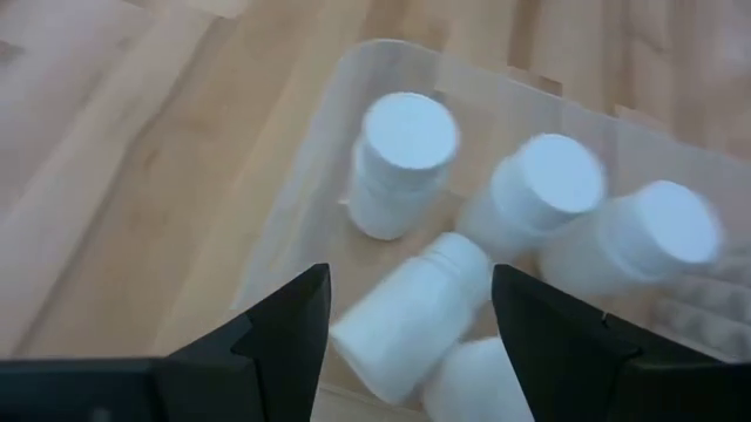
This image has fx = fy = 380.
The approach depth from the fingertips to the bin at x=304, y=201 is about 10.2 centimeters.
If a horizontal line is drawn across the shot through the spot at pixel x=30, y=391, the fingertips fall above it.
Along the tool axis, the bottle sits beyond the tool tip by 2.9 centimeters.
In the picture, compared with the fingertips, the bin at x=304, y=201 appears higher.
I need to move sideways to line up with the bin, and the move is 5.1 centimeters left.
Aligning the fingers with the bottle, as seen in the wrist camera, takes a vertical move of 3.6 centimeters down.
